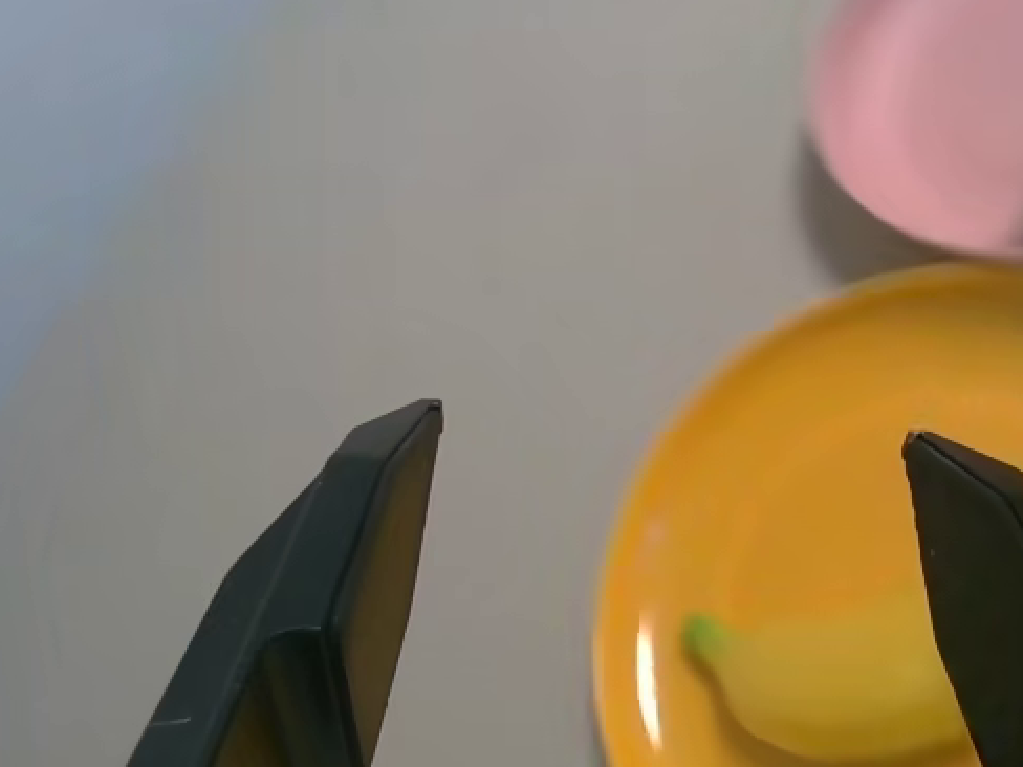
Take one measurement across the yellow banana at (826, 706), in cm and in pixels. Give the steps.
Physical size ≈ 3.5 cm
Edge pixels: (817, 623), (832, 759)
Apparent size = √((832 − 817)² + (759 − 623)²) = 137 px
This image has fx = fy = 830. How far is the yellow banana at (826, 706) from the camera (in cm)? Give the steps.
Distance = focal length × physical size / apparent size = 830 × 3.5 / 137 = 21.2 cm
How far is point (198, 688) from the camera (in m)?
0.072
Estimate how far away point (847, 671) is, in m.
0.220
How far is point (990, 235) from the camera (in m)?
0.238
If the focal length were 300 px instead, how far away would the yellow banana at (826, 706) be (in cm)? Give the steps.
Distance = focal length × physical size / apparent size = 300 × 3.5 / 137 = 7.7 cm
